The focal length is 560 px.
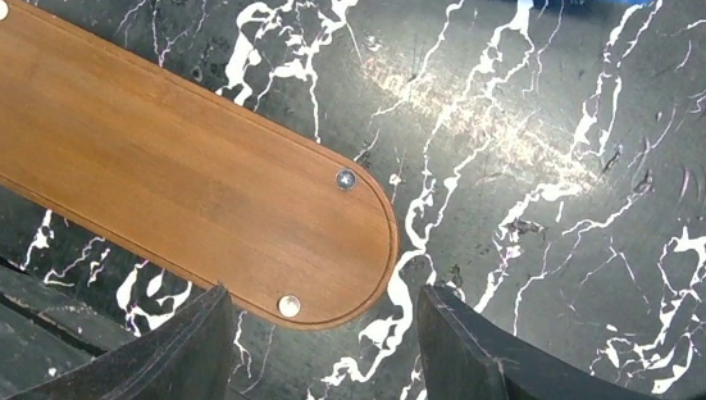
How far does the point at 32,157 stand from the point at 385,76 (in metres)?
0.21

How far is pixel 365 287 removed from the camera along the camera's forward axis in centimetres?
30.3

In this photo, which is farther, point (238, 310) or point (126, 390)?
point (238, 310)

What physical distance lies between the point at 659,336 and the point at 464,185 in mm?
142

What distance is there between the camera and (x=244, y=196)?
0.998 feet

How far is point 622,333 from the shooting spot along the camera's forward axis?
0.32 metres

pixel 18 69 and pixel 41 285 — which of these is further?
pixel 41 285

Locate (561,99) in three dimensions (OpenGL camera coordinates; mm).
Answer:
(117, 56, -317)

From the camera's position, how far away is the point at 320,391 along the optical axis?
336mm

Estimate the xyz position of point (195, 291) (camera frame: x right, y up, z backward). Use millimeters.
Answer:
(-97, -56, -336)

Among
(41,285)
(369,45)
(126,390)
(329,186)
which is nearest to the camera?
(126,390)

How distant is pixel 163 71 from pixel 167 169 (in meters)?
0.05

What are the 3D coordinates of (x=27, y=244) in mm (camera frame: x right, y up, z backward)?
(-206, -28, -342)

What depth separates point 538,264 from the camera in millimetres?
323

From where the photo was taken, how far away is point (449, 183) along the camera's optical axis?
32.4 cm

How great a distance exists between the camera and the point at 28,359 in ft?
1.15

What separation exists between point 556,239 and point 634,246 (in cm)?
4.4

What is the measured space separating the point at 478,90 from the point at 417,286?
11.8 cm

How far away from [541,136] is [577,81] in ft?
0.12

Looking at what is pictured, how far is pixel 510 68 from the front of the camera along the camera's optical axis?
31.8 centimetres

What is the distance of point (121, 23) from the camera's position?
1.082 ft

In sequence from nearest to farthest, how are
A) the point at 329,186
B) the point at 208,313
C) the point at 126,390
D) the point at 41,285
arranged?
1. the point at 126,390
2. the point at 208,313
3. the point at 329,186
4. the point at 41,285
